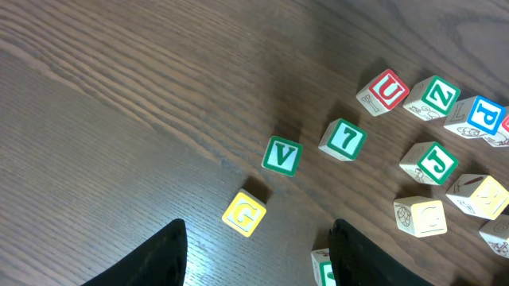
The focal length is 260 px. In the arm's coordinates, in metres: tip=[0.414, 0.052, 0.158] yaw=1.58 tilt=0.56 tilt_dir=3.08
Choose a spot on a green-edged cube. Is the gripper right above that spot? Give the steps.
Green-edged cube: at (283, 152)
Spot straight below the gripper: (247, 196)
Gap right in the picture ≈ 0.030 m
Gap up in the picture ≈ 0.040 m
Picture right, in the arm's axes = (cos(yaw), sin(yaw)) = (cos(1.58), sin(1.58)) = (-0.009, 1.000)
Picture up, in the arm's axes = (-sin(yaw), cos(yaw)) = (-1.000, -0.009)
Move = gap right × picture right + gap up × picture up = 0.030 × (-0.009, 1.000) + 0.040 × (-1.000, -0.009) = (-0.040, 0.030) m
New position = tip + move = (0.414, 0.052) + (-0.040, 0.030) = (0.374, 0.082) m
Distance to move = √((-0.040)² + 0.030²) = 0.050 m
Lined up (within 0.02 m)? 0.050 ≥ 0.02, so no
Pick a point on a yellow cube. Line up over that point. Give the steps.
Yellow cube: at (246, 210)
Spot straight below the gripper: (247, 196)
Gap right in the picture ≈ -0.001 m
Gap up in the picture ≈ -0.012 m
Picture right, in the arm's axes = (cos(yaw), sin(yaw)) = (cos(1.58), sin(1.58)) = (-0.009, 1.000)
Picture up, in the arm's axes = (-sin(yaw), cos(yaw)) = (-1.000, -0.009)
Move = gap right × picture right + gap up × picture up = -0.001 × (-0.009, 1.000) + (-0.012) × (-1.000, -0.009) = (0.012, -0.001) m
New position = tip + move = (0.414, 0.052) + (0.012, -0.001) = (0.426, 0.051) m
Distance to move = √(0.012² + (-0.001)²) = 0.012 m
Lined up before the move (within 0.02 m)? 0.012 < 0.02, so yes
